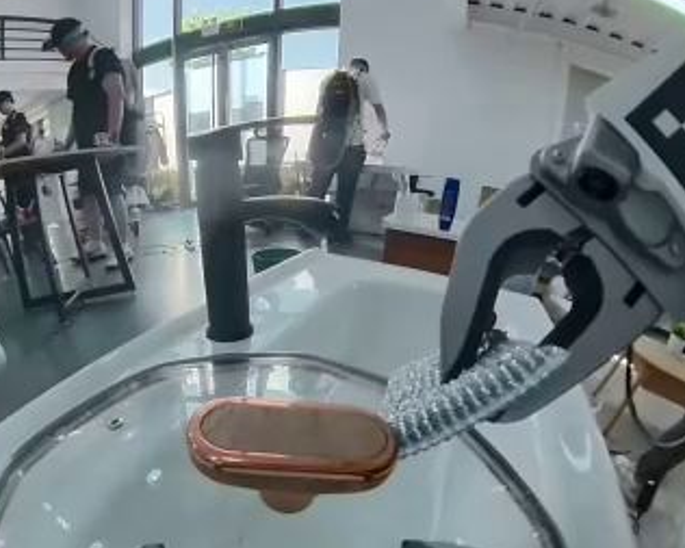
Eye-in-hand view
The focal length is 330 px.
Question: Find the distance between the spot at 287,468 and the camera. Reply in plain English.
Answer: From the viewpoint of this photo, the spot at 287,468 is 81 millimetres away.

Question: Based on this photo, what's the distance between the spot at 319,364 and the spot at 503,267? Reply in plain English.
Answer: The actual distance between the spot at 319,364 and the spot at 503,267 is close to 163 millimetres.

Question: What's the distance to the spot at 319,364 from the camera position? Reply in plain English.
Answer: From where the picture was taken, the spot at 319,364 is about 269 millimetres away.

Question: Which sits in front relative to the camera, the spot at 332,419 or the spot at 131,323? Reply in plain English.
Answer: Out of the spot at 332,419 and the spot at 131,323, closest to the camera is the spot at 332,419.

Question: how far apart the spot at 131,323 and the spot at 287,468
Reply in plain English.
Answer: Measured point to point, the spot at 131,323 and the spot at 287,468 are 1669 millimetres apart.

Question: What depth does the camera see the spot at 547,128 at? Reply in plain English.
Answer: The distance from the camera to the spot at 547,128 is 3323 millimetres.

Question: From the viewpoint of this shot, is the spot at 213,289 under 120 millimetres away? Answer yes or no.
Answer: No

